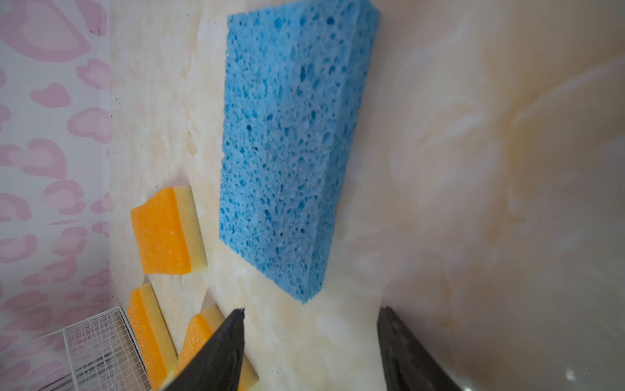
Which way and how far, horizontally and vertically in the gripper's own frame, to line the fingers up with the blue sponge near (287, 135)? 0.3 inches to the left; 2.6 inches up
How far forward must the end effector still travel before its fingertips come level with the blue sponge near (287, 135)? About 1.4 inches
